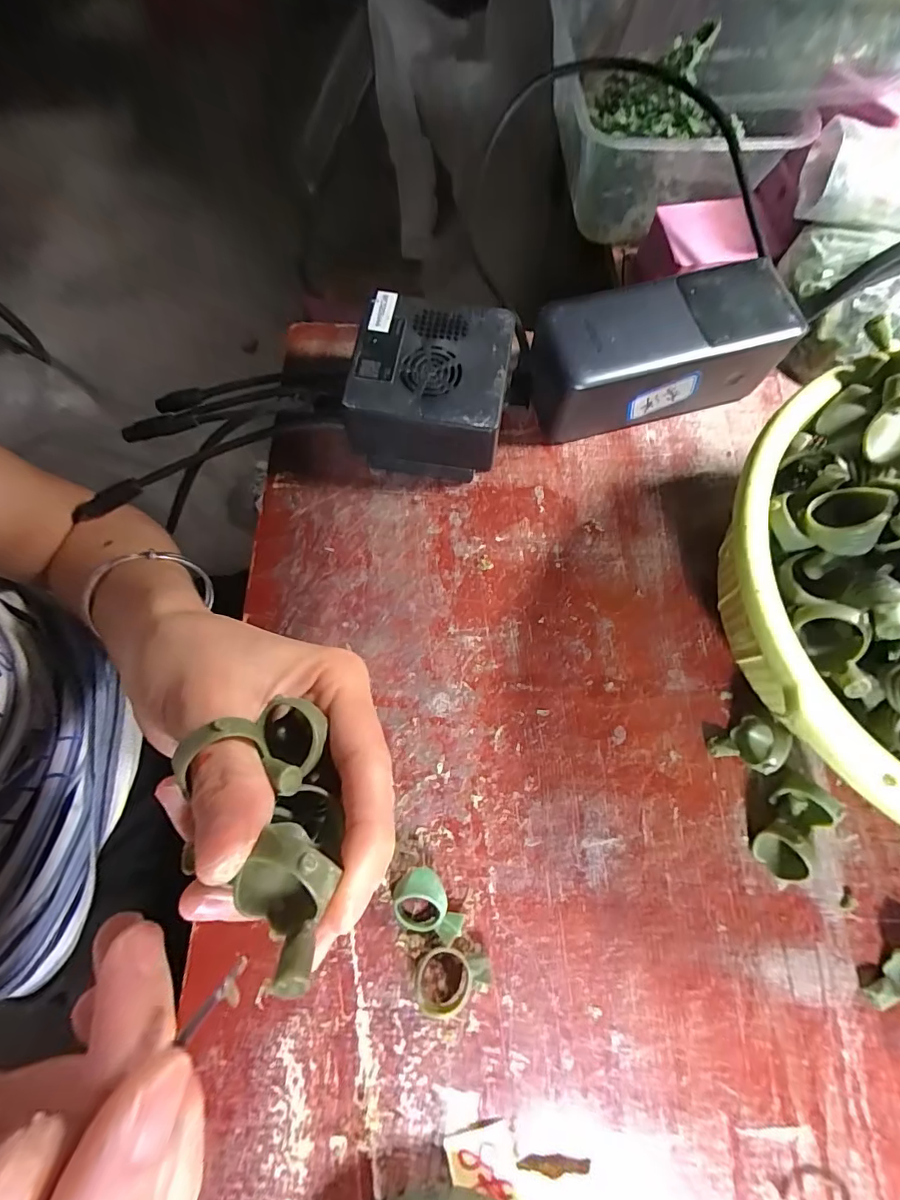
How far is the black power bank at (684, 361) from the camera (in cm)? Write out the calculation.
Endpoints: (530, 382), (803, 317)
Physical size ~ 15.3 cm
Size in the image = sqrt((803 - 530)**2 + (382 - 317)**2) = 281 px
Focal length ~ 480 px
Depth = focal length * physical size / size in the image = 480 * 15.3 / 281 = 26.1 cm
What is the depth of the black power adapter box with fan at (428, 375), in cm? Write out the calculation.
Endpoints: (421, 299), (395, 472)
Physical size ~ 9.3 cm
Size in the image = sqrt((421 - 395)**2 + (472 - 299)**2) = 175 px
Depth = focal length * physical size / size in the image = 480 * 9.3 / 175 = 25.5 cm
